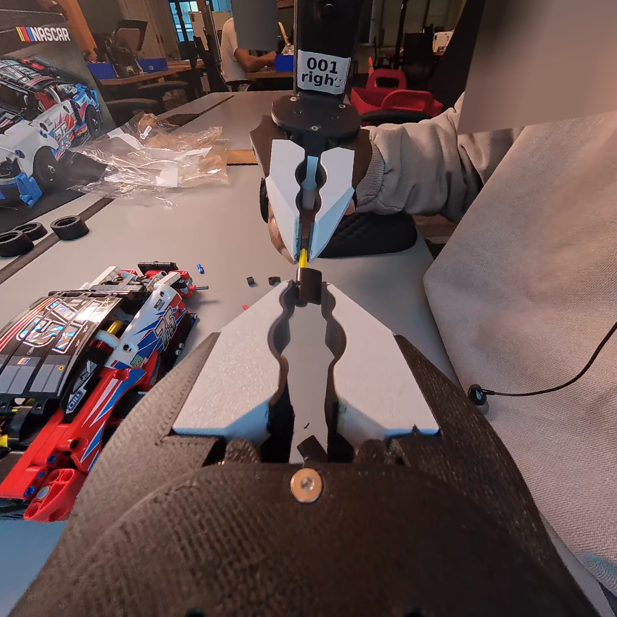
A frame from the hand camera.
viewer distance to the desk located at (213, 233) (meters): 0.422
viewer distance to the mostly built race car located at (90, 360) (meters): 0.183
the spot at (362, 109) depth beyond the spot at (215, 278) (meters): 0.621
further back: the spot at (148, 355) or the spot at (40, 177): spot at (40, 177)
